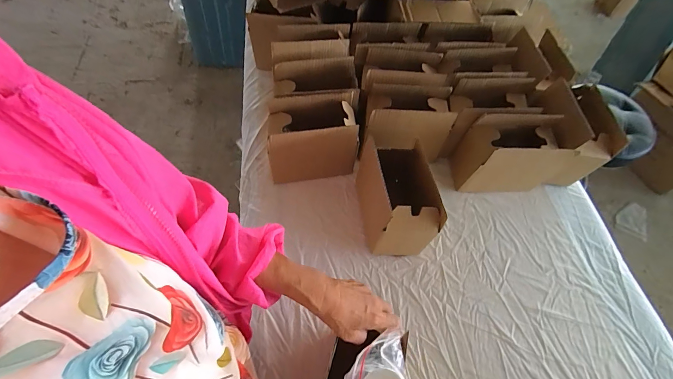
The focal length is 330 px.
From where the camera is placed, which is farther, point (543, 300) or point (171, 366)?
point (543, 300)

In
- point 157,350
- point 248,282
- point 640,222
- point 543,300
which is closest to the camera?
point 157,350

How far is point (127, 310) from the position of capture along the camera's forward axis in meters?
0.180

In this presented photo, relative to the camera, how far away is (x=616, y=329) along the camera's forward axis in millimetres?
617

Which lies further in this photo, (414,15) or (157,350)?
(414,15)

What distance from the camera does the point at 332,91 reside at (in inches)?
25.50

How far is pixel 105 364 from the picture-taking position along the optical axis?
17.5 centimetres

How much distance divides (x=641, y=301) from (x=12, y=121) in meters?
0.959

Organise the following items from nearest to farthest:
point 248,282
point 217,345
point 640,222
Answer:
point 217,345 → point 248,282 → point 640,222

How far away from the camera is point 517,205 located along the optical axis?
74.2 cm

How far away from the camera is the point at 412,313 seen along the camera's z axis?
59.9cm

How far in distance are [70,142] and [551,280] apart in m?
0.774

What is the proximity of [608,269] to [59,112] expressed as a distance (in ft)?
2.967

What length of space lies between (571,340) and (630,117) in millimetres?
1019

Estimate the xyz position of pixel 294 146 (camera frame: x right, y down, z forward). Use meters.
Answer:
(-0.080, -0.081, 0.624)

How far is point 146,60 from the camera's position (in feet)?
6.501

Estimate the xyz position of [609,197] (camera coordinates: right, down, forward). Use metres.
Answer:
(1.304, 0.038, 1.573)

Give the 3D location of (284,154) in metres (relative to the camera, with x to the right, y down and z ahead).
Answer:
(-0.100, -0.068, 0.636)

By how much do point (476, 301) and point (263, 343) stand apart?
0.394 meters

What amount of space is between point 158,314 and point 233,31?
5.909 feet

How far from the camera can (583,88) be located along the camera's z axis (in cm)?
74.8

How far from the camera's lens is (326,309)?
0.384m

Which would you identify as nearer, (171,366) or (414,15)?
(171,366)
